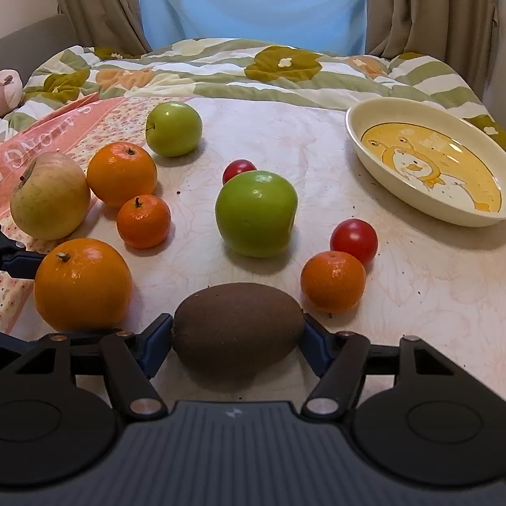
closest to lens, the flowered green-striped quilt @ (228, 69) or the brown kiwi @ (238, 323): the brown kiwi
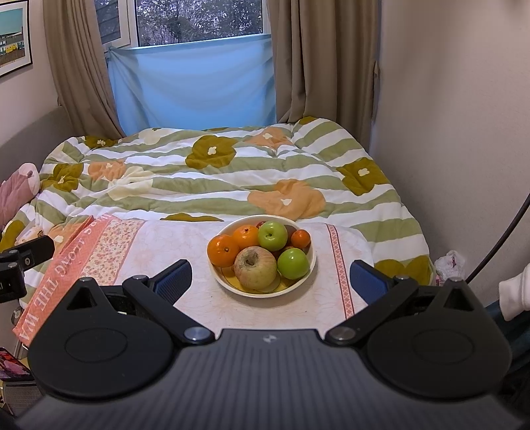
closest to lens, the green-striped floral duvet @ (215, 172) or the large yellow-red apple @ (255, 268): the large yellow-red apple
